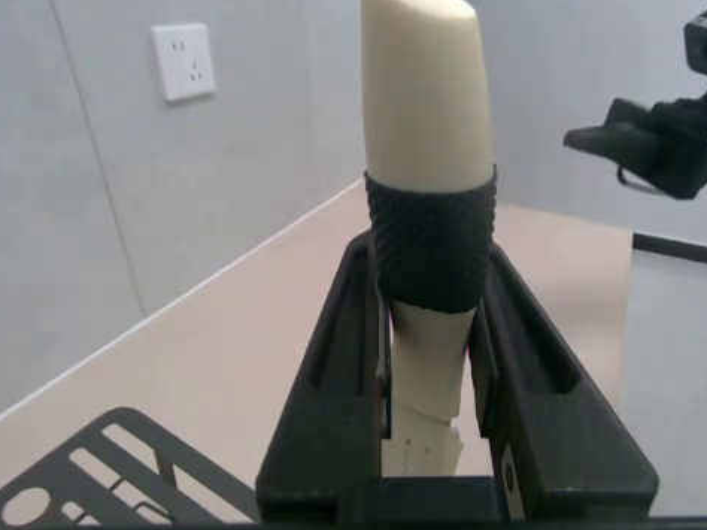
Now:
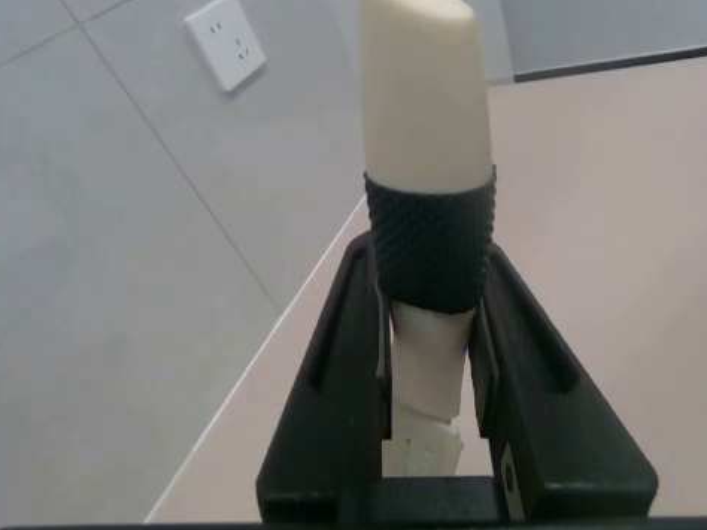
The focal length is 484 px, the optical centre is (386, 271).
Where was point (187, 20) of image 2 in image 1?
[154, 29]
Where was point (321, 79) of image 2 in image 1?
[260, 126]
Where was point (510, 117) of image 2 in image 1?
hidden
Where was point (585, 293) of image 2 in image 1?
hidden
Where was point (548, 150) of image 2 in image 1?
hidden
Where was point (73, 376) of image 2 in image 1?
out of view
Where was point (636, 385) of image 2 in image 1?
hidden
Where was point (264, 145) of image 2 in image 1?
[187, 158]
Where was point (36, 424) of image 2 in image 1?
out of view
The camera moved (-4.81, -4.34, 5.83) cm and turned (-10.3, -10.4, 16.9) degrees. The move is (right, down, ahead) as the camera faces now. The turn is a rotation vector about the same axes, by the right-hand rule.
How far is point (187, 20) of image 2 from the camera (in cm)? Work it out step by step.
Match in image 1: (154, 29)
Lens distortion: small
Corrected for the turn = (154, 29) rotated by (10.3, 10.4, -16.9) degrees = (165, 6)
Disparity in x = 165 - 187 = -22 px
Pixels from centre = 165 - 386 = -221 px
Depth = (focal length * move right - pixels from centre * move ahead) / disparity = (484 * (-4.81) - (-221) * 5.83) / (-22) = (-2328.04 - (-1288.43)) / (-22) = -1039.61 / (-22) = 47.3 cm
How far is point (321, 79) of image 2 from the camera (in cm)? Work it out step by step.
Match in image 1: (260, 126)
Lens distortion: small
Corrected for the turn = (260, 126) rotated by (10.3, 10.4, -16.9) degrees = (294, 66)
Disparity in x = 294 - 321 = -27 px
Pixels from centre = 294 - 386 = -92 px
Depth = (focal length * move right - pixels from centre * move ahead) / disparity = (484 * (-4.81) - (-92) * 5.83) / (-27) = (-2328.04 - (-536.36)) / (-27) = -1791.68 / (-27) = 66.4 cm
